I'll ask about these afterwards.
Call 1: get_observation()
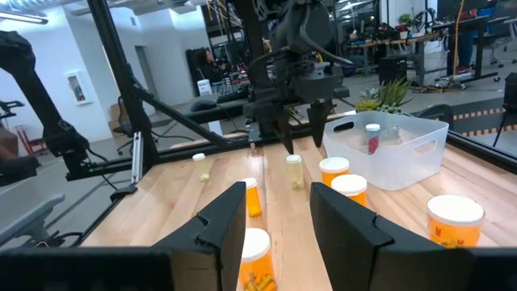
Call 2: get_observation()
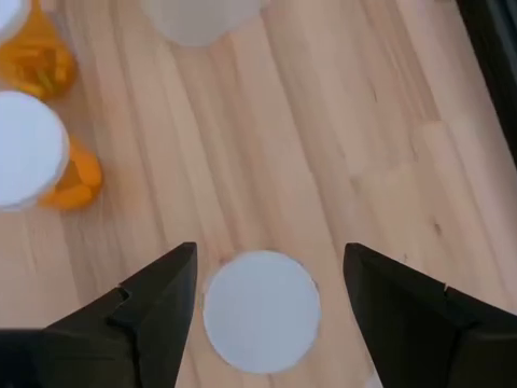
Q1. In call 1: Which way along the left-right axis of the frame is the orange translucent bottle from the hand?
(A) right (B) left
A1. (B)

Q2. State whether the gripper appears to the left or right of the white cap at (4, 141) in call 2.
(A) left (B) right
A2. (B)

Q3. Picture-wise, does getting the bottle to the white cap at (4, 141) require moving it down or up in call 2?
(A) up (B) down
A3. (B)

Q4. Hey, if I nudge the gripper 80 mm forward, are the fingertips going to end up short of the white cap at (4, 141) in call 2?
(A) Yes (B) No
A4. (B)

